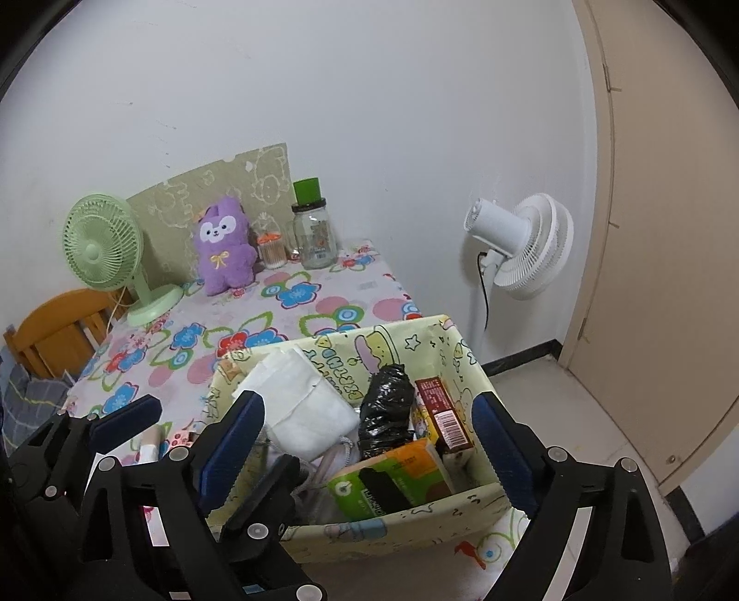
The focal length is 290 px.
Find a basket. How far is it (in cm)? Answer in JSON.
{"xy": [466, 365], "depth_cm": 18.6}
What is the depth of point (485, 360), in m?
1.11
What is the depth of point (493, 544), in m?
0.14
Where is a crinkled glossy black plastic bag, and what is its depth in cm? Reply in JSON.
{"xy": [386, 409], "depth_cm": 21.0}
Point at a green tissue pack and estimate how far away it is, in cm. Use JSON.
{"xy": [393, 479], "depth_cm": 15.7}
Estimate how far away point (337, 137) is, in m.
0.57
